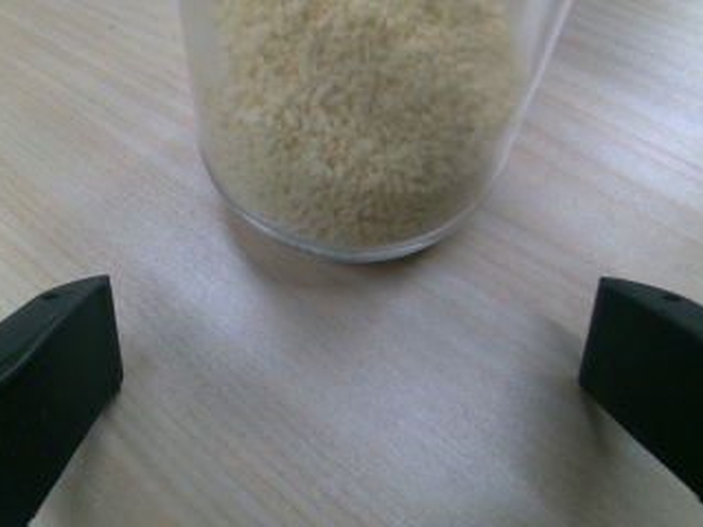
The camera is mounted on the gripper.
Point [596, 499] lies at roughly 81mm from the camera.
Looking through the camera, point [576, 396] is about 89mm away.
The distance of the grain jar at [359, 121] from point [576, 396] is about 62mm.
